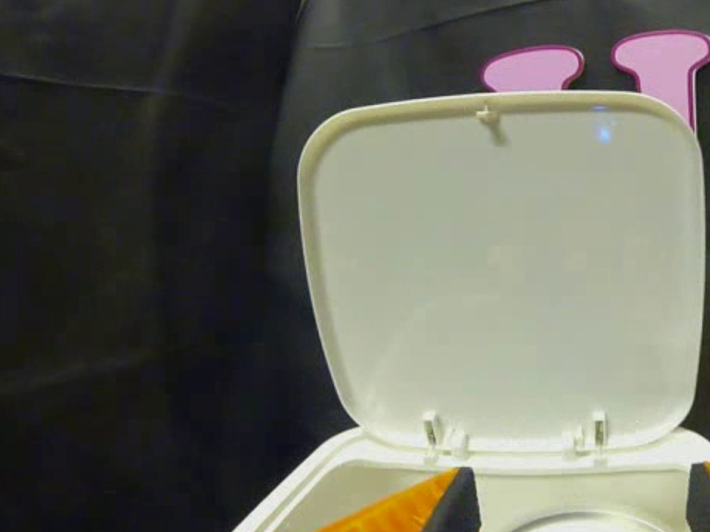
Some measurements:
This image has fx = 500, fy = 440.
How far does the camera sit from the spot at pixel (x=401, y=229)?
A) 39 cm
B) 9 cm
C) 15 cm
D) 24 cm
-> D) 24 cm
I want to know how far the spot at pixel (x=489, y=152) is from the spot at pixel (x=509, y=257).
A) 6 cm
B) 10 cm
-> A) 6 cm
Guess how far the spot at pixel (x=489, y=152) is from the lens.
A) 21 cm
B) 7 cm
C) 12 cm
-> A) 21 cm
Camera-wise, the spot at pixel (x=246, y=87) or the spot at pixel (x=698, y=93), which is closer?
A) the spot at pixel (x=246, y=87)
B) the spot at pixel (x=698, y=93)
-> B) the spot at pixel (x=698, y=93)
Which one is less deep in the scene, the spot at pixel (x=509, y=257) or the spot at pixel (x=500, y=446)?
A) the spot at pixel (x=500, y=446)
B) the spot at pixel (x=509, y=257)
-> B) the spot at pixel (x=509, y=257)
